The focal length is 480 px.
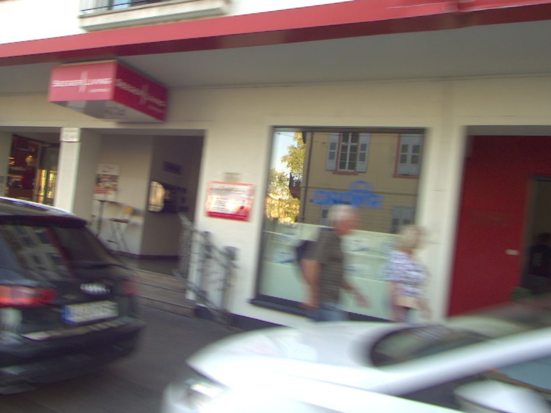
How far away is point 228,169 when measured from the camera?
6.90 meters

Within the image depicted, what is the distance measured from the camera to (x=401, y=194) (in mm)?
11155

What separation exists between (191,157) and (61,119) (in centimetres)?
358

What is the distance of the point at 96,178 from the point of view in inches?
334

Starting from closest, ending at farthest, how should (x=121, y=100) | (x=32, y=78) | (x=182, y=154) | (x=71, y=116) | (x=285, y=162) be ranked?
(x=121, y=100), (x=32, y=78), (x=71, y=116), (x=285, y=162), (x=182, y=154)

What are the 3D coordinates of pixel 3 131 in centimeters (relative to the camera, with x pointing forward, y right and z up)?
(948, -574, 153)

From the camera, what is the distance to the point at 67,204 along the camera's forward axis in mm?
8090

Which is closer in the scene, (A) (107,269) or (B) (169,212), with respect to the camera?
(A) (107,269)

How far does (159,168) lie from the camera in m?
10.2

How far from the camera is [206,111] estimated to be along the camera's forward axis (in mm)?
7116

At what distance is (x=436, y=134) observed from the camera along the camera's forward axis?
5935mm

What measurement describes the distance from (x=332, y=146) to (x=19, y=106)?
23.0 feet

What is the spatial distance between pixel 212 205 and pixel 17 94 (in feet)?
15.9

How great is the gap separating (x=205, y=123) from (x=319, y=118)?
5.66 ft

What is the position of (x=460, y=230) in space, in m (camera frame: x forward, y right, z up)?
(7.61, 2.70, -0.35)

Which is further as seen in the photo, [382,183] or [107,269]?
[382,183]

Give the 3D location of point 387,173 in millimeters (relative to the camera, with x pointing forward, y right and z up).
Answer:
(11319, 2460, 698)

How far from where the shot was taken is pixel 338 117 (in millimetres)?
6385

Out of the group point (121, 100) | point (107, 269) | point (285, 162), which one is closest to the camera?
point (107, 269)

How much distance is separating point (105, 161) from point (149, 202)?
1523 mm

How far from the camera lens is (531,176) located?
7.37 m

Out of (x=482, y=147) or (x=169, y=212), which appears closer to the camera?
(x=482, y=147)

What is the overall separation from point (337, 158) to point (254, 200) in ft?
19.3
